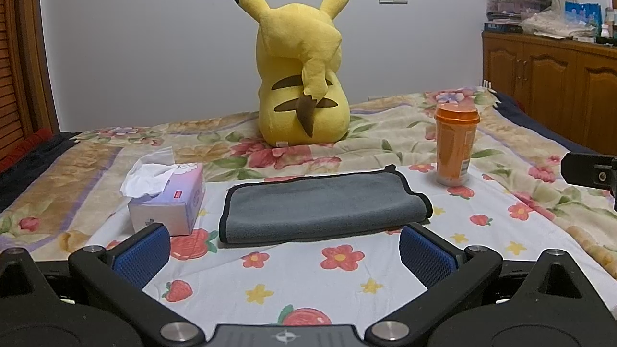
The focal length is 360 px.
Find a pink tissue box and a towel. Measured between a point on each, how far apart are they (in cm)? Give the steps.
Pink tissue box: pixel (169, 200), depth ≈ 48.0 cm
Towel: pixel (323, 210), depth ≈ 51.0 cm
Gap across the image ≈ 21.8 cm
Depth gap = 51.0 − 48.0 = 3.0 cm
Total distance = √(gap across the image² + depth gap²) = √(21.8² + 3.0²) = 22.0 cm
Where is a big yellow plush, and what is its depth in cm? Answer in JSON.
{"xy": [303, 80], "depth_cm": 82.3}
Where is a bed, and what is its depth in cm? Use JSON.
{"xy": [44, 176], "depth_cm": 67.7}
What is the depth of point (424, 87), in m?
1.96
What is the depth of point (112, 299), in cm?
6.8
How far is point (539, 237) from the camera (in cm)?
39.4
